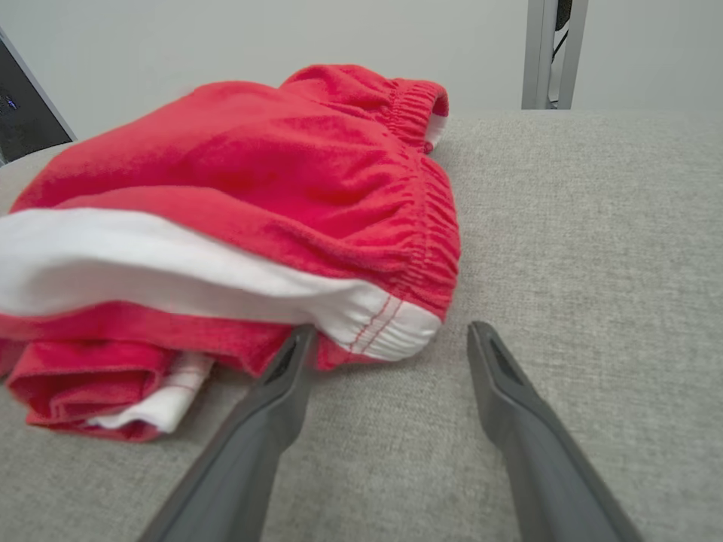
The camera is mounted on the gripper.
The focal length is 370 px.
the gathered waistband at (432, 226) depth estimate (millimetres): 102
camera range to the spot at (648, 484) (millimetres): 75
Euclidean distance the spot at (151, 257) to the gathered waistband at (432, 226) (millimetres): 68
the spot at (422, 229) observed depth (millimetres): 100
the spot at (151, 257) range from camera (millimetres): 85
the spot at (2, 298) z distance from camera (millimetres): 90
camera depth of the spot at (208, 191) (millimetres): 97
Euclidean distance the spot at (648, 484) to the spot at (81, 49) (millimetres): 1002
